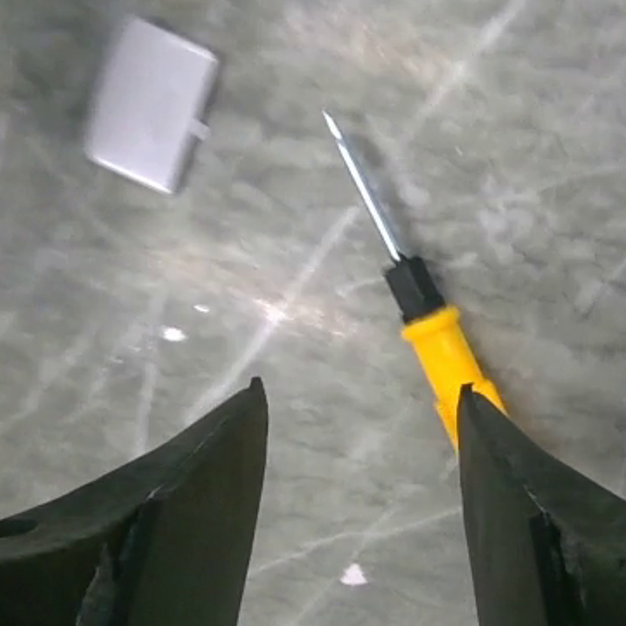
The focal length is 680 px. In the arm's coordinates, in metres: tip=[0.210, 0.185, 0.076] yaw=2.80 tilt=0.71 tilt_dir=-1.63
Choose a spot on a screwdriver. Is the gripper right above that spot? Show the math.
Screwdriver: at (433, 329)
Where the gripper would land: (414, 345)
Gap right in the image ≈ 0.007 m
Gap up in the image ≈ 0.006 m
Image right, in the arm's axes = (cos(yaw), sin(yaw)) = (cos(2.80), sin(2.80)) = (-0.942, 0.335)
Image up, in the arm's axes = (-sin(yaw), cos(yaw)) = (-0.335, -0.942)
Move = gap right · image right + gap up · image up = 0.007 · (-0.942, 0.335) + 0.006 · (-0.335, -0.942) = (-0.009, -0.003) m
New position = tip + move = (0.210, 0.185) + (-0.009, -0.003) = (0.201, 0.182) m
Length of the move = √((-0.009)² + (-0.003)²) = 0.009 m
Lined up (within 0.02 m)? 0.009 < 0.02, so yes
